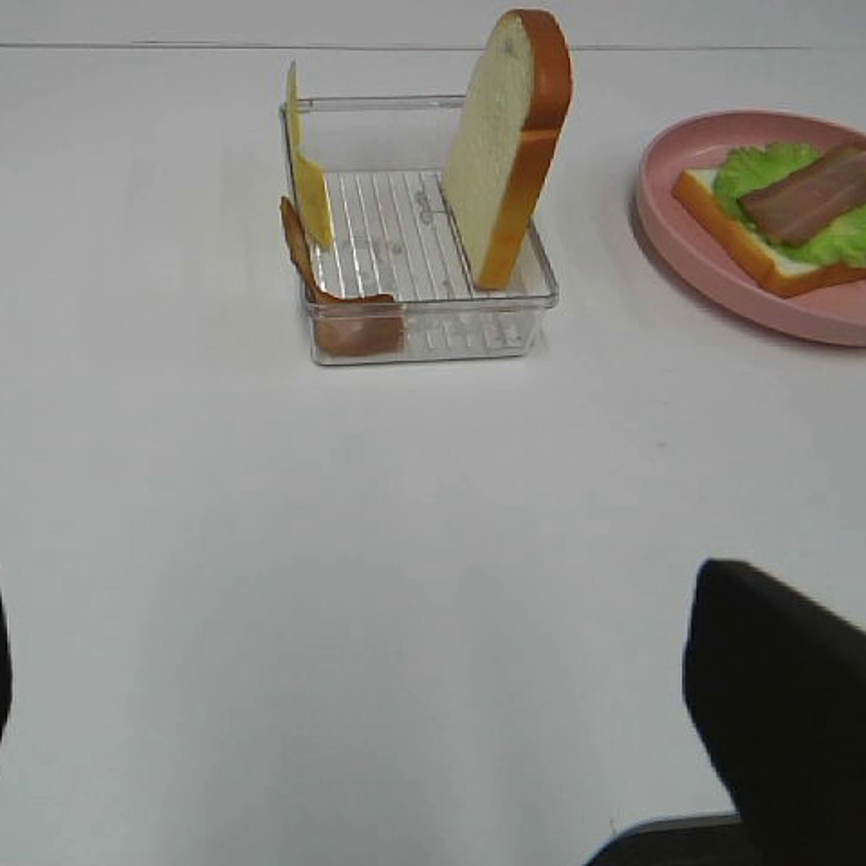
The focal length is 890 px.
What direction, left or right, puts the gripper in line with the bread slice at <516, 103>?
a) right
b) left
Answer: a) right
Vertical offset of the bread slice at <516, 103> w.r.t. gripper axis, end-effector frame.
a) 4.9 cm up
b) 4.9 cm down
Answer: a) 4.9 cm up
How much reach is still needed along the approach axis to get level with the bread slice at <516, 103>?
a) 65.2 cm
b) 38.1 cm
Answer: b) 38.1 cm
